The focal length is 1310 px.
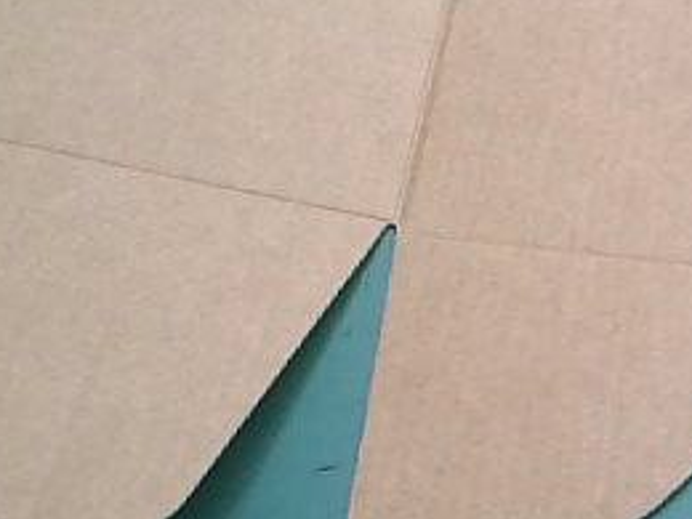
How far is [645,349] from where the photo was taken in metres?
0.297

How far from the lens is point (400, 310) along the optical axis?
0.308 metres

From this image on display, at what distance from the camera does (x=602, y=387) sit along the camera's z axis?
0.294 m

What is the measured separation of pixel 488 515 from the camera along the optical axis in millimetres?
283
